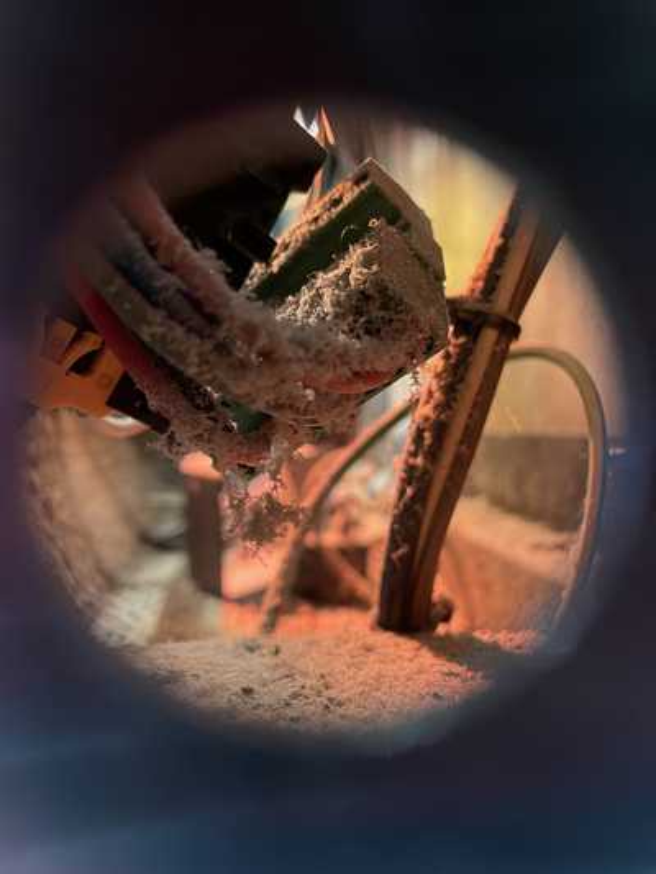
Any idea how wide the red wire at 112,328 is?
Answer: 0.3 cm
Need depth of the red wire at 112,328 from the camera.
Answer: 8.6 cm
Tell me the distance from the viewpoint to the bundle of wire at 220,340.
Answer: 7.9 cm
